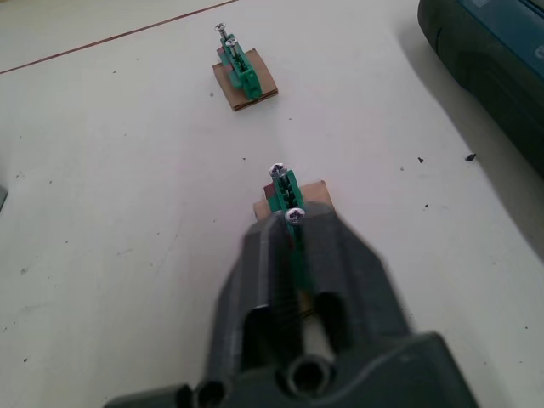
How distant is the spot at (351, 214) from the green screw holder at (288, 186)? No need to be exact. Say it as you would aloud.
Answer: Three centimetres
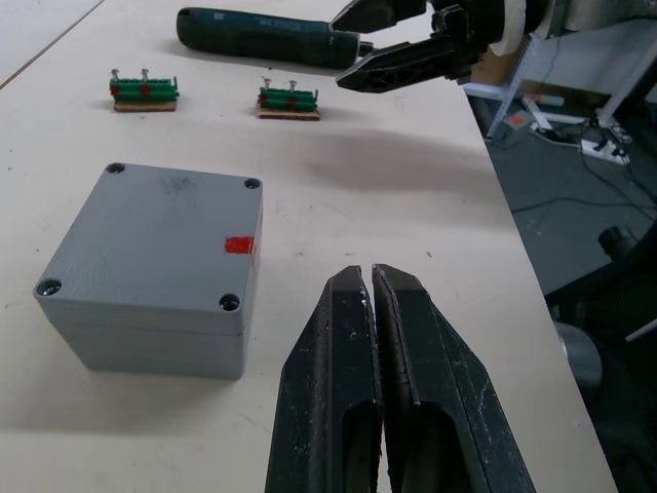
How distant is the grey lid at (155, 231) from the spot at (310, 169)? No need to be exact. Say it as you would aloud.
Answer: Fifteen centimetres
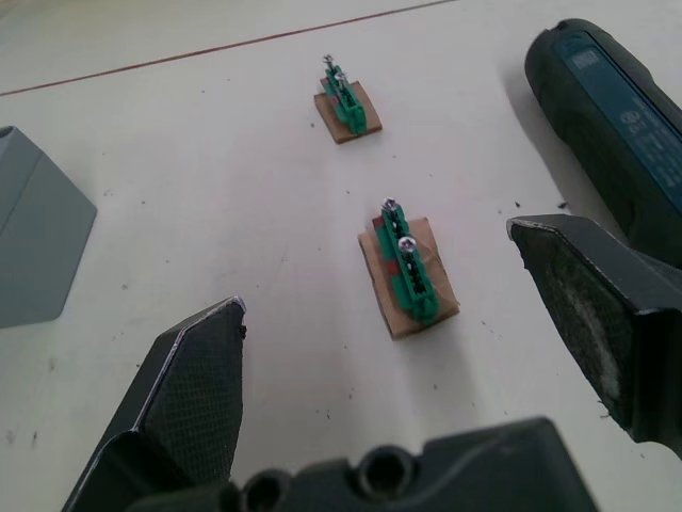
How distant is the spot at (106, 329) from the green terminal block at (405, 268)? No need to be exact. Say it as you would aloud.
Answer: Eleven centimetres
